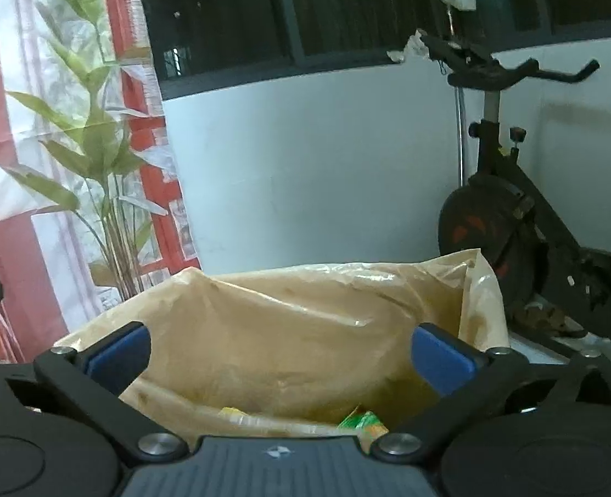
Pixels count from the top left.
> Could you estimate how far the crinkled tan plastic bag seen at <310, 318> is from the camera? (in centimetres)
37.0 cm
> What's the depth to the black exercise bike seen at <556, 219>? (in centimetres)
99.7 cm
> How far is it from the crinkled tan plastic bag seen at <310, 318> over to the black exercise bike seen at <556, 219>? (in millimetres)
954 mm
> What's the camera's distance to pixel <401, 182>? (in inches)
58.4 in
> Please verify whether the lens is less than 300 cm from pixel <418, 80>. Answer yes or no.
yes
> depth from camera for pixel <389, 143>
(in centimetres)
144.0 cm
